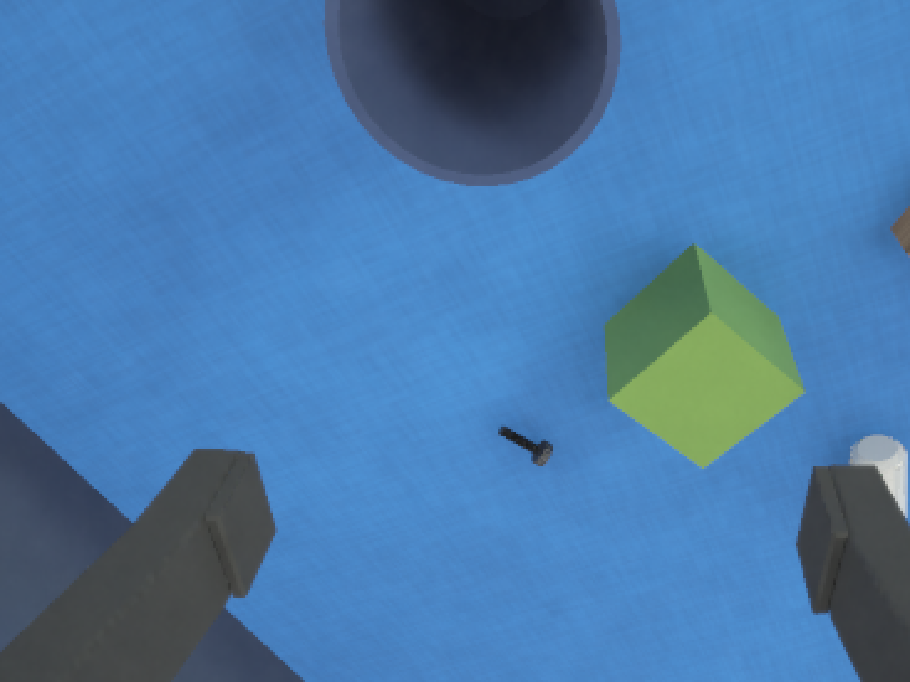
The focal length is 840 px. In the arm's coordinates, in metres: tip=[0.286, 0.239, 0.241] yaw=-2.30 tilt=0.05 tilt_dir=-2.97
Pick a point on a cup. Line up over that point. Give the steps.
Cup: pixel (472, 28)
Spot straight below the gripper: (554, 68)
Error right in the picture ≈ -0.026 m
Error up in the picture ≈ 0.018 m
Picture right, in the arm's axes = (cos(yaw), sin(yaw)) = (cos(-2.30), sin(-2.30)) = (-0.666, -0.746)
Picture up, in the arm's axes = (-sin(yaw), cos(yaw)) = (0.746, -0.666)
Move = error right * picture right + error up * picture up = -0.026 * (-0.666, -0.746) + 0.018 * (0.746, -0.666) = (0.031, 0.007) m
Target = tip + move = (0.286, 0.239) + (0.031, 0.007) = (0.317, 0.246) m
Distance to move = sqrt(0.031^2 + 0.007^2) = 0.032 m
Lined up before moving (within 0.02 m)? 0.032 >= 0.02, so no
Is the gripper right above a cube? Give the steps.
Cube: pixel (700, 358)
Spot straight below the gripper: (554, 68)
Error right in the picture ≈ 0.052 m
Error up in the picture ≈ -0.087 m
Picture right, in the arm's axes = (cos(yaw), sin(yaw)) = (cos(-2.30), sin(-2.30)) = (-0.666, -0.746)
Picture up, in the arm's axes = (-sin(yaw), cos(yaw)) = (0.746, -0.666)
Move = error right * picture right + error up * picture up = 0.052 * (-0.666, -0.746) + (-0.087) * (0.746, -0.666) = (-0.100, 0.019) m
Target = tip + move = (0.286, 0.239) + (-0.100, 0.019) = (0.186, 0.258) m
Distance to move = sqrt((-0.100)^2 + 0.019^2) = 0.102 m
Lined up (within 0.02 m)? 0.102 >= 0.02, so no
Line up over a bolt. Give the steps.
Bolt: pixel (536, 450)
Spot straight below the gripper: (554, 68)
Error right in the picture ≈ -0.011 m
Error up in the picture ≈ -0.172 m
Picture right, in the arm's axes = (cos(yaw), sin(yaw)) = (cos(-2.30), sin(-2.30)) = (-0.666, -0.746)
Picture up, in the arm's axes = (-sin(yaw), cos(yaw)) = (0.746, -0.666)
Move = error right * picture right + error up * picture up = -0.011 * (-0.666, -0.746) + (-0.172) * (0.746, -0.666) = (-0.121, 0.123) m
Target = tip + move = (0.286, 0.239) + (-0.121, 0.123) = (0.165, 0.362) m
Distance to move = sqrt((-0.121)^2 + 0.123^2) = 0.173 m
Lined up before moving (within 0.02 m)? 0.173 >= 0.02, so no
